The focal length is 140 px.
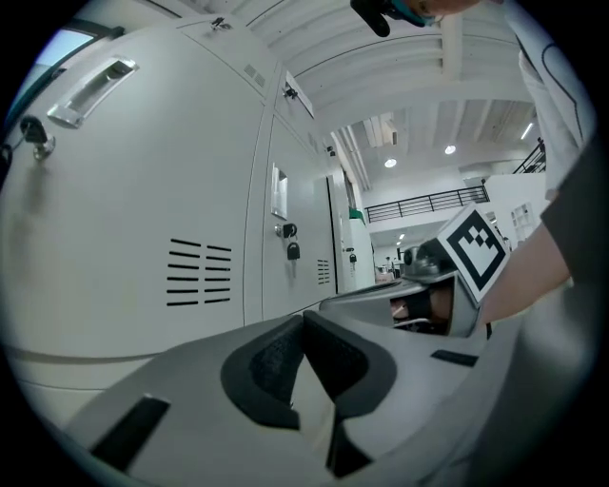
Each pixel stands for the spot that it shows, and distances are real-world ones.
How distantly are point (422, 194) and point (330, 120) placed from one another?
5951 mm

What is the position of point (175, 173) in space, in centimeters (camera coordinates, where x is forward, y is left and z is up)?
(10.5, 12.3, 6.5)

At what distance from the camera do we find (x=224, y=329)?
0.421ft

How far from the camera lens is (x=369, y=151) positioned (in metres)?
4.58

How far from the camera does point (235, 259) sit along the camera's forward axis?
15.9 centimetres

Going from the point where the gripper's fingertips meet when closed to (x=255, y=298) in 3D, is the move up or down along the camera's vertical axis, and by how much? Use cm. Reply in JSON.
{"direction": "down", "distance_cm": 2.1}

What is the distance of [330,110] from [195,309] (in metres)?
2.06

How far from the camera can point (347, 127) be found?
3.54 m

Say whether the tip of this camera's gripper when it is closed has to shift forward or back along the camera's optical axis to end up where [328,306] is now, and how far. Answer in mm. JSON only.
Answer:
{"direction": "forward", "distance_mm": 20}

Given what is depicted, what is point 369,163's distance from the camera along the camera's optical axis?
506.8 cm

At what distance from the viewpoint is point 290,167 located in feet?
0.98

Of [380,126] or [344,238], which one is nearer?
[344,238]

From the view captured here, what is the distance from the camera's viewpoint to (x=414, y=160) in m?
4.62

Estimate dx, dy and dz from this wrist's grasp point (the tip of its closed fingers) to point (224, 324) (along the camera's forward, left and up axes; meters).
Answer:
(0.020, 0.092, -0.037)

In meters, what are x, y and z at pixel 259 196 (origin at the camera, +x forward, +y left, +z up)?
(0.207, 0.065, 0.067)

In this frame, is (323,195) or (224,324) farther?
(323,195)

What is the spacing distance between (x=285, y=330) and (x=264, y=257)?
132 mm

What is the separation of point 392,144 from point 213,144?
5.82 meters

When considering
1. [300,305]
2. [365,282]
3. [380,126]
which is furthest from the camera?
[380,126]

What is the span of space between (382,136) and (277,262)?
5.85m

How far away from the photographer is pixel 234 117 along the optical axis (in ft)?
0.57

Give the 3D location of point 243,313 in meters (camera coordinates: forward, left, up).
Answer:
(0.153, 0.071, -0.087)

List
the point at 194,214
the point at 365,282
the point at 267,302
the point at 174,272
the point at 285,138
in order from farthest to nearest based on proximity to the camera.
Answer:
the point at 365,282, the point at 285,138, the point at 267,302, the point at 194,214, the point at 174,272

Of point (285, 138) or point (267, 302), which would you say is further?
point (285, 138)

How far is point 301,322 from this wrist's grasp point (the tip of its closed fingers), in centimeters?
1.8

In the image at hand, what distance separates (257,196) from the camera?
0.668 ft

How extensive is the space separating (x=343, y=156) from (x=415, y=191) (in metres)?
3.55
